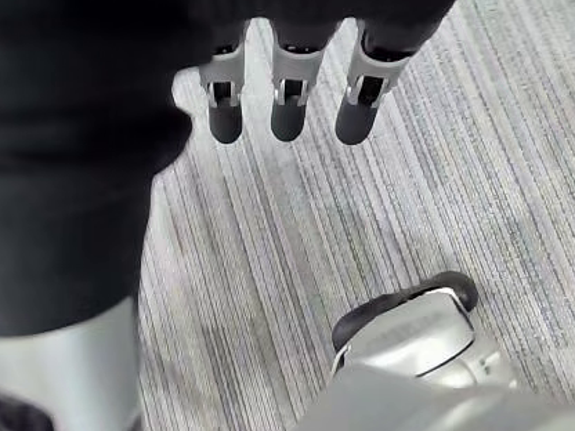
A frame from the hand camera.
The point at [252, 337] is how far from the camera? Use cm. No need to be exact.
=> About 58 centimetres.
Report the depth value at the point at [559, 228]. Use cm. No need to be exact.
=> About 56 centimetres.
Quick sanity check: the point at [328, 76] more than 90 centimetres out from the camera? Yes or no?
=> No.
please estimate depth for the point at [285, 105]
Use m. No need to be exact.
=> About 0.18 metres.
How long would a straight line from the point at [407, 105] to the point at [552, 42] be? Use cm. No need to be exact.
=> About 18 centimetres.
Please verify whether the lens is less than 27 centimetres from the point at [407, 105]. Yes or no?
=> No.
